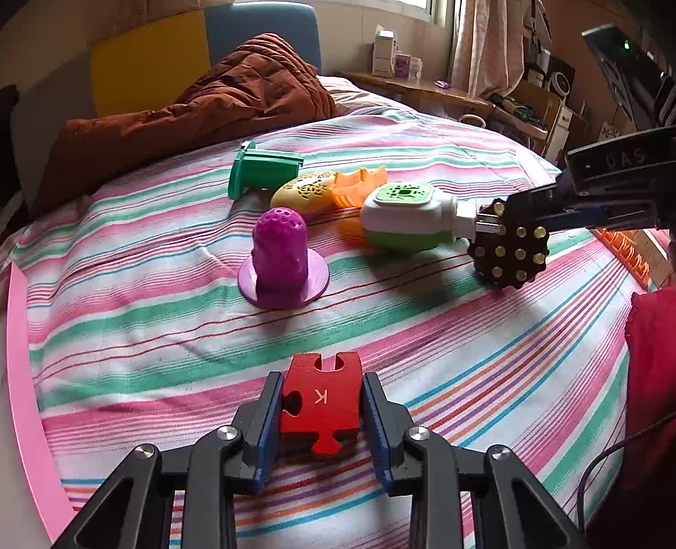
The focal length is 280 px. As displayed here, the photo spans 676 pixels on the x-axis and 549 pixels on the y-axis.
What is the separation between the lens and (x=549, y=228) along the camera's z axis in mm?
147

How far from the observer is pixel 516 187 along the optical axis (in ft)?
1.073

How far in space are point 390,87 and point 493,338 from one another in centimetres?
95.7

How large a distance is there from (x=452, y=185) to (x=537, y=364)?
0.218 metres

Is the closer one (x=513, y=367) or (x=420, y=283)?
(x=513, y=367)

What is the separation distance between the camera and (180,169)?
0.931 feet

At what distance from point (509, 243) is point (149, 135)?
1.306 ft

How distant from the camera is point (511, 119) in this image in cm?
122.7

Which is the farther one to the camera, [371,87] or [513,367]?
[371,87]

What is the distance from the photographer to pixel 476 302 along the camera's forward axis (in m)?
0.170

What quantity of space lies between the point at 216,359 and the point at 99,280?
127 mm

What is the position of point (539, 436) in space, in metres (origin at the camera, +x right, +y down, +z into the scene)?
(0.111, 0.082, 0.103)

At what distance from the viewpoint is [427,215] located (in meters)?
0.162

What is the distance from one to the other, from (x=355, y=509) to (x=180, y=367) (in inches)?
4.19

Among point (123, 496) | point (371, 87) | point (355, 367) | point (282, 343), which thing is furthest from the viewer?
point (371, 87)

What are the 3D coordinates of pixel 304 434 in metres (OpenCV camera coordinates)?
(-0.012, 0.059, 0.092)

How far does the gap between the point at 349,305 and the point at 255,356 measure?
2.39 inches

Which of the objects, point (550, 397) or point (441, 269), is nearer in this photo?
point (550, 397)

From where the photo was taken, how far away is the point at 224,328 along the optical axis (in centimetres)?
14.1

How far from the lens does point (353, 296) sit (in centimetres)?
16.6

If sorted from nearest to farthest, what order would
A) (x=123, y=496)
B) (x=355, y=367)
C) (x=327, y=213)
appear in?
(x=123, y=496)
(x=355, y=367)
(x=327, y=213)

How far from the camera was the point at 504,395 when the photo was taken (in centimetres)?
12.2

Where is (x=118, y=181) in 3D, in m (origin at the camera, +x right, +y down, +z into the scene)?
(-0.279, -0.131, 0.269)
